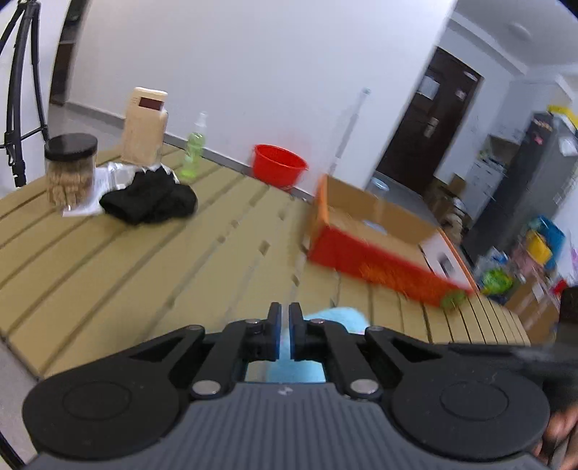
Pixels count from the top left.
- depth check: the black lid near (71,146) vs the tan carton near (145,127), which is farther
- The tan carton lies farther out.
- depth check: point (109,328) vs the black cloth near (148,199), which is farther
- The black cloth near (148,199) lies farther out.
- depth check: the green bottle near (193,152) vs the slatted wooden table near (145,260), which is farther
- The green bottle lies farther out.
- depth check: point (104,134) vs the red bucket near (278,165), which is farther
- Point (104,134) lies farther out.
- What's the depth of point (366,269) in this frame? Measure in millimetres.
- Roughly 405 millimetres from the viewpoint.
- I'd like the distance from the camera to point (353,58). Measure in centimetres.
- I'd say 124.2 centimetres.
